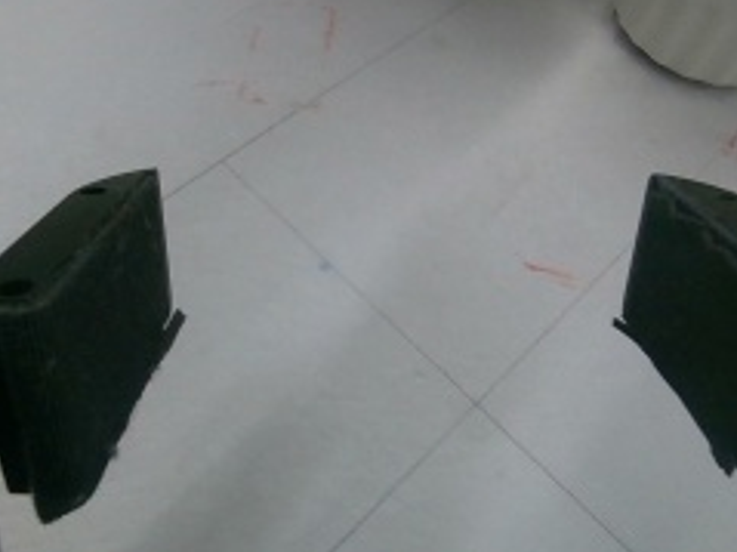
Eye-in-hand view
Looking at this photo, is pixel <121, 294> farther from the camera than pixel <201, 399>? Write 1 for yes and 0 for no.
0
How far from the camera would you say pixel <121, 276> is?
0.091m
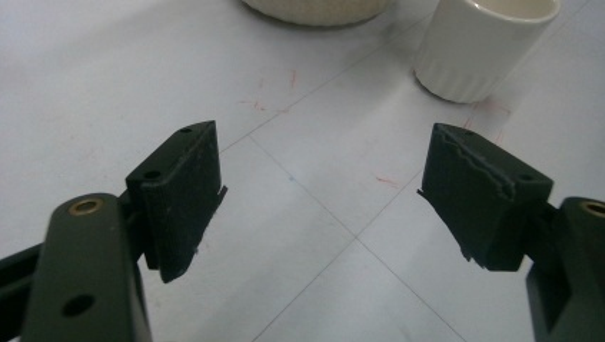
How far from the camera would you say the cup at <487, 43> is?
0.179m
